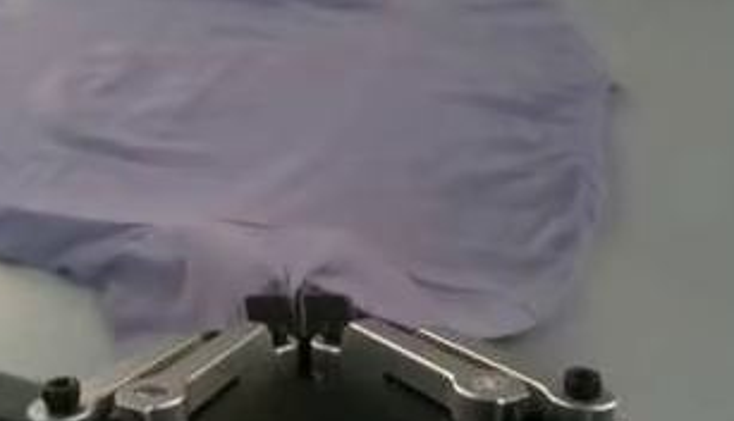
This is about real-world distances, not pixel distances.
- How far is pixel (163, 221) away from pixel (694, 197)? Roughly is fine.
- About 0.28 meters.
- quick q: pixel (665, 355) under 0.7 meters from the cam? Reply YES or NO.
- YES.
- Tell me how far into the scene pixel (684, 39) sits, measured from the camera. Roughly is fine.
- About 0.62 meters.
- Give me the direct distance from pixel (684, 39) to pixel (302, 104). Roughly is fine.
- About 0.30 meters.
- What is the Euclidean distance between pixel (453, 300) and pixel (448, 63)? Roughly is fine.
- About 0.25 meters.
